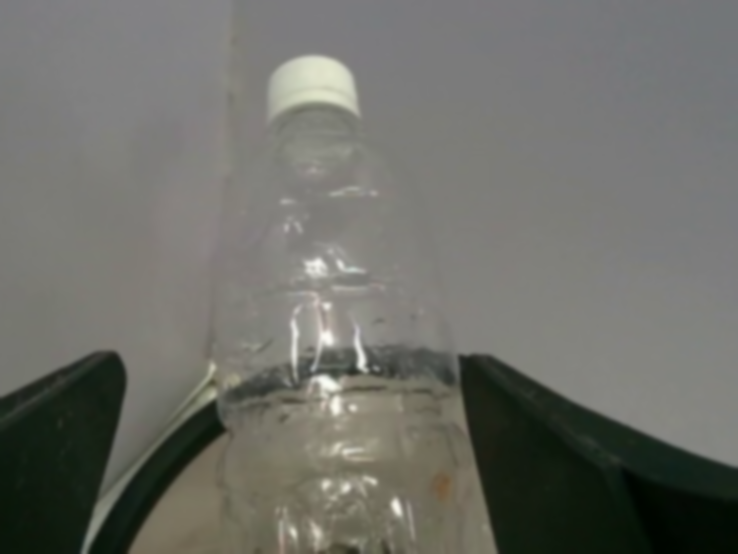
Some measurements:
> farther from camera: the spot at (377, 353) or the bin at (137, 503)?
The bin at (137, 503) is the farther one.
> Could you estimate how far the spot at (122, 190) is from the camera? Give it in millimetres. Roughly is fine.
255 mm.
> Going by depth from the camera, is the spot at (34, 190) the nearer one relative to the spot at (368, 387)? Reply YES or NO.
NO.
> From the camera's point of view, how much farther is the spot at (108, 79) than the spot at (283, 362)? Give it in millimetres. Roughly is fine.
Depth difference is 87 mm.
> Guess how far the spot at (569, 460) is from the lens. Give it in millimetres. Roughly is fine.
Around 89 mm.
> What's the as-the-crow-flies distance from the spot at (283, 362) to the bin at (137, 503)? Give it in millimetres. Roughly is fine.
approx 65 mm
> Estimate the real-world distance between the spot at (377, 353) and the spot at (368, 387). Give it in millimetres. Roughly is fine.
About 8 mm apart.
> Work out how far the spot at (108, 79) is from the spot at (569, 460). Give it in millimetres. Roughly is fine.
roughly 203 mm
